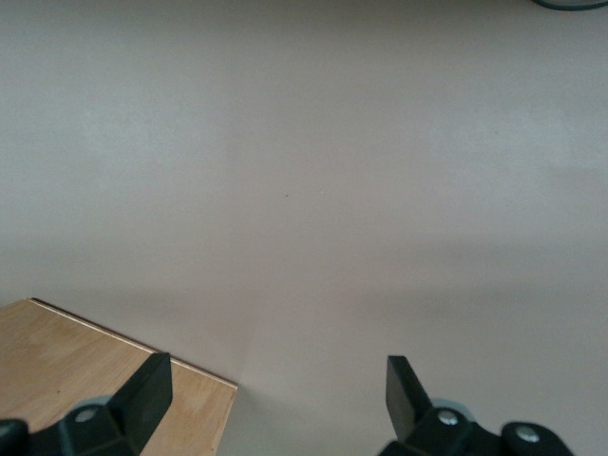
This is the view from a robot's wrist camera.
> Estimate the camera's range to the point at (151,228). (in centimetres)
58.5
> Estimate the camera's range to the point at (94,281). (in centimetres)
61.3
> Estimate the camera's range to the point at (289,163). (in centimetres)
54.9
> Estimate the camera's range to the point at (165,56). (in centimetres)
52.7
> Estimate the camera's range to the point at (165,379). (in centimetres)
12.8
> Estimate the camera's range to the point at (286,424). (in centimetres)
66.6
